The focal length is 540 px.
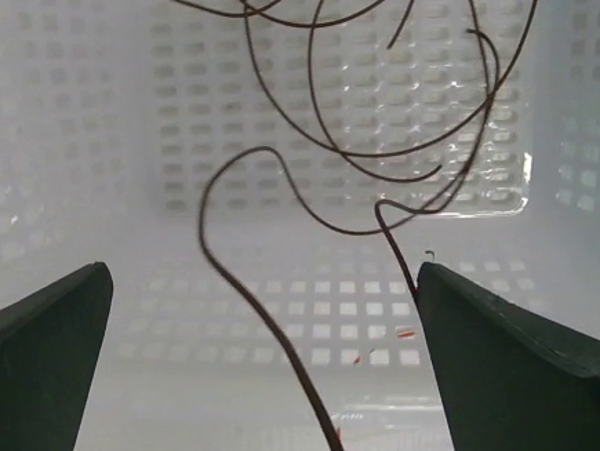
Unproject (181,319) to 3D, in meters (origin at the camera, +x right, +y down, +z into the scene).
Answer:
(-0.048, 0.038, 0.216)

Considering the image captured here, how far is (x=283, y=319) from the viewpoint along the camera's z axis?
22.0cm

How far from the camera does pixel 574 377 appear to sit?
7.8 cm

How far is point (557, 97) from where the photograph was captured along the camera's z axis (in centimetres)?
24.0

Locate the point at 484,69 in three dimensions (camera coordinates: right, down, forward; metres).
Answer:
(0.082, -0.069, 0.244)

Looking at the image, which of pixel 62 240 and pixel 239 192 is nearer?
pixel 62 240

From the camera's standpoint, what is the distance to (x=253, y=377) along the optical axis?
186 millimetres

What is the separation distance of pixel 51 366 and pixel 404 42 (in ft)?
0.656

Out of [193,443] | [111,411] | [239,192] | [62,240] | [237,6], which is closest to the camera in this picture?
[111,411]

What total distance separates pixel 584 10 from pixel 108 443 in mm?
329

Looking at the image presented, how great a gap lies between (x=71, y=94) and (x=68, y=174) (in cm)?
3.5

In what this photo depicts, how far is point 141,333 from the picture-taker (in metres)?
0.206

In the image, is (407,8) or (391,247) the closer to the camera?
(407,8)

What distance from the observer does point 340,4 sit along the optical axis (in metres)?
0.240

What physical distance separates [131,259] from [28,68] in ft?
0.321

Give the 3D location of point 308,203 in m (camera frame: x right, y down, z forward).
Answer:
(0.004, -0.011, 0.268)

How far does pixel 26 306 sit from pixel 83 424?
244 mm

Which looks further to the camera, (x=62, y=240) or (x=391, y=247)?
(x=391, y=247)

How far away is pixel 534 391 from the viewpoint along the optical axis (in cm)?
8.8

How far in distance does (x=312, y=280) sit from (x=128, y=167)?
10.7 centimetres

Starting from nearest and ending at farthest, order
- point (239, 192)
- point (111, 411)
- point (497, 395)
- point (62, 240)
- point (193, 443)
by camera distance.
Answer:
point (497, 395), point (111, 411), point (62, 240), point (239, 192), point (193, 443)

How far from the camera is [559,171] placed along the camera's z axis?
0.244 m

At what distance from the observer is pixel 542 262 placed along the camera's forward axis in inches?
9.26
